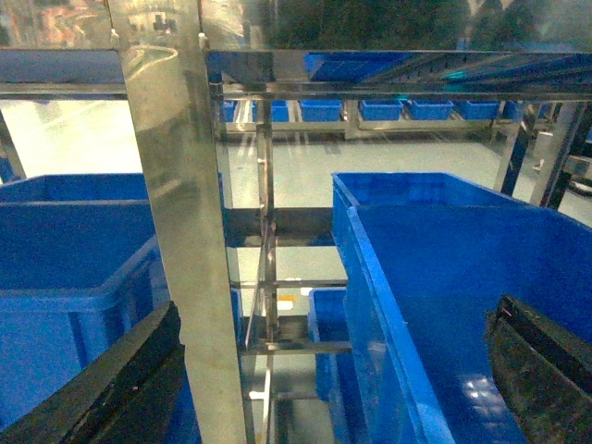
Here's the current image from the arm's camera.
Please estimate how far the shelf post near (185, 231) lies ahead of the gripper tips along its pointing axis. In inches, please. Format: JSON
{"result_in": 3.6}
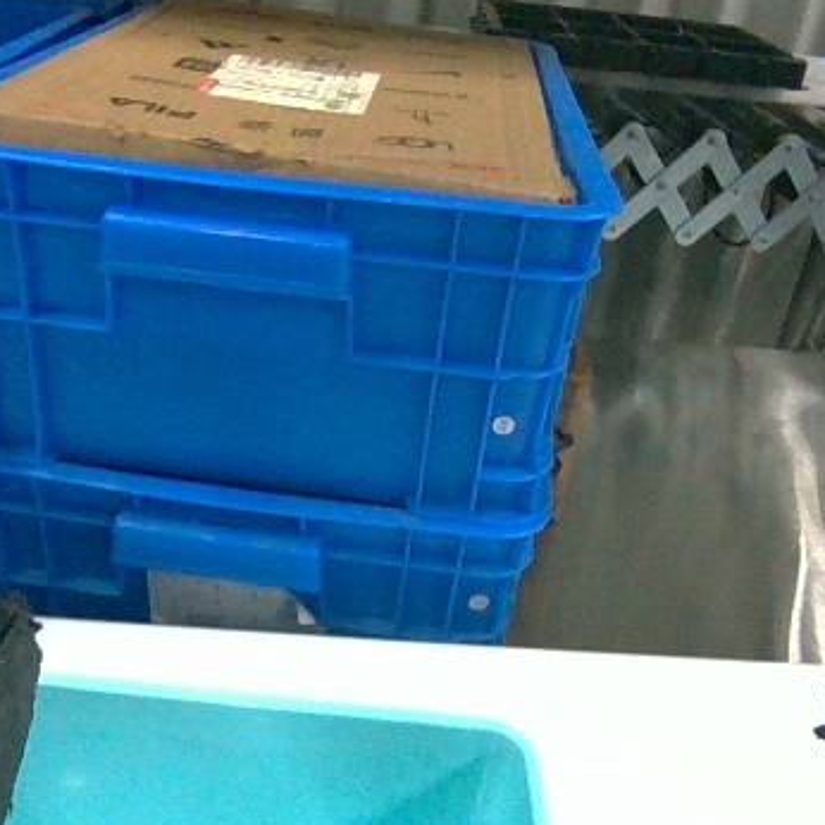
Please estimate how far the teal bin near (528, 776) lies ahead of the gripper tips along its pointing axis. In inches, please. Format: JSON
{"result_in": 4.2}
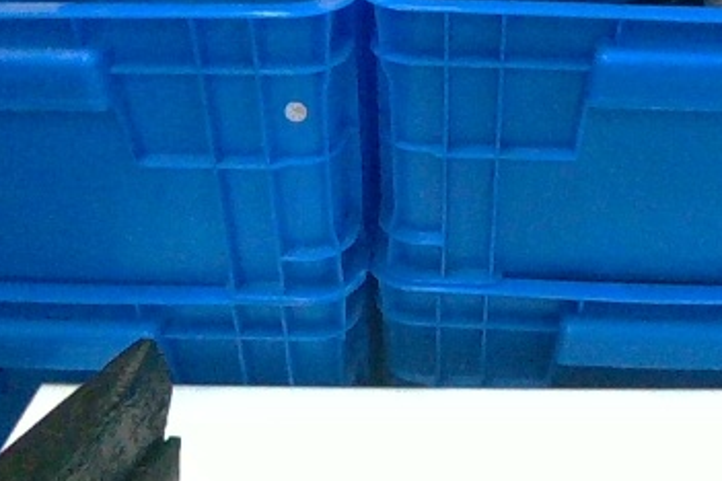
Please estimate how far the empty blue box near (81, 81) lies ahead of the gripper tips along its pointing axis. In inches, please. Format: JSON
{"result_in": 10.3}
